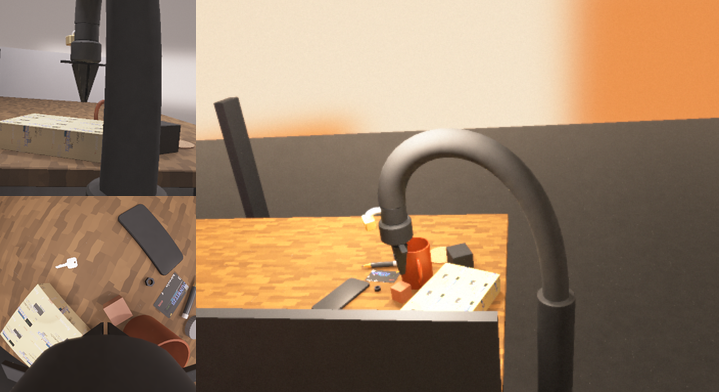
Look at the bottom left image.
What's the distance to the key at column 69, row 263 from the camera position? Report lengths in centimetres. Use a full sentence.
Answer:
The estimated depth of the key at column 69, row 263 from the camera is 21.9 cm.
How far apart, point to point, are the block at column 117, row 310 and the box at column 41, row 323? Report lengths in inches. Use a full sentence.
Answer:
The direct distance between the block at column 117, row 310 and the box at column 41, row 323 works out to 5.0 in.
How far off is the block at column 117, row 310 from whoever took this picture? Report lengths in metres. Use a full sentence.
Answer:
Along the camera's viewing axis, the block at column 117, row 310 is 0.193 m out.
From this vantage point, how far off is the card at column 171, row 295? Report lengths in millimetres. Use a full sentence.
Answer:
Measured from the camera, the card at column 171, row 295 is 222 mm away.
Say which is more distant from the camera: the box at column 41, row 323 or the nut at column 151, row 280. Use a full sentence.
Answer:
Looking at the box at column 41, row 323 and the nut at column 151, row 280, the one further back is the nut.
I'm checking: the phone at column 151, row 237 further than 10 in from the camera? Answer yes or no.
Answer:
no
